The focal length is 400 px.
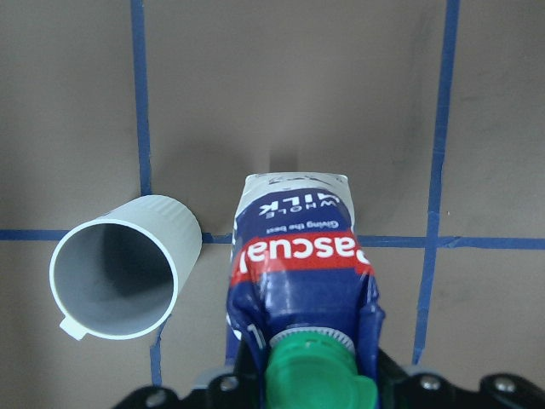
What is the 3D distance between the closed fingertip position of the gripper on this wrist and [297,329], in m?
0.022

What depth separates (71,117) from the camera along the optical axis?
12.91 inches

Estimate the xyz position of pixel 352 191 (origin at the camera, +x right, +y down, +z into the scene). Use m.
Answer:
(0.066, -0.011, 0.334)

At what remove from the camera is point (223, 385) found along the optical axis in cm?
11.1

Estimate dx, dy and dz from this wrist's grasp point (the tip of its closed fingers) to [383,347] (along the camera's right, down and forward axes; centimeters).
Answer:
(8.9, 7.4, 20.5)

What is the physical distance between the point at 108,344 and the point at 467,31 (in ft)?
1.349

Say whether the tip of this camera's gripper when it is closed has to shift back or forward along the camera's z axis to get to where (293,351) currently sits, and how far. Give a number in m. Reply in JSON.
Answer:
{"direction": "back", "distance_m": 0.030}

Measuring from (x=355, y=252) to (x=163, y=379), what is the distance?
302 millimetres

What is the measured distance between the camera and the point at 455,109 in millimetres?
317

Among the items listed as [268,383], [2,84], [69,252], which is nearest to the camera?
[268,383]

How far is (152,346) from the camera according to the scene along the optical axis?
1.225 ft

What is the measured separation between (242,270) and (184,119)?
202 mm

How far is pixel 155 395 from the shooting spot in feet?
0.340

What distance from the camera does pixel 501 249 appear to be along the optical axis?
34.1cm

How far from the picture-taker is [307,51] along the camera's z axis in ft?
1.019

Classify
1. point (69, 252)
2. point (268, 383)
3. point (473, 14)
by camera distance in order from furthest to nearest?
point (473, 14) → point (69, 252) → point (268, 383)

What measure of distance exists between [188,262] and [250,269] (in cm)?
14.1

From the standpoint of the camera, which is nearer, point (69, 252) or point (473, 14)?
point (69, 252)

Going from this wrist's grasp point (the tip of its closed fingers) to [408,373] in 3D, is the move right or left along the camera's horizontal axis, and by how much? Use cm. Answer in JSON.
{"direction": "right", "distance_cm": 2.8}

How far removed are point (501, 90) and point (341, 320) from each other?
10.43 inches

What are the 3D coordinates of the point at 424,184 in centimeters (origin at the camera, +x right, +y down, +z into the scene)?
(12.5, -1.7, 33.1)

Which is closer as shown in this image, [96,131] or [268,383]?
[268,383]

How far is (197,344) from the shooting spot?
0.371 m

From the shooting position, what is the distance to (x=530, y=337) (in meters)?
0.358

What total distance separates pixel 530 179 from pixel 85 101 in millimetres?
373

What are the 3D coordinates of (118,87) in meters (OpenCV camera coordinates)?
(-0.126, -0.095, 0.321)

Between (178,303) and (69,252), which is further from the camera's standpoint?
(178,303)
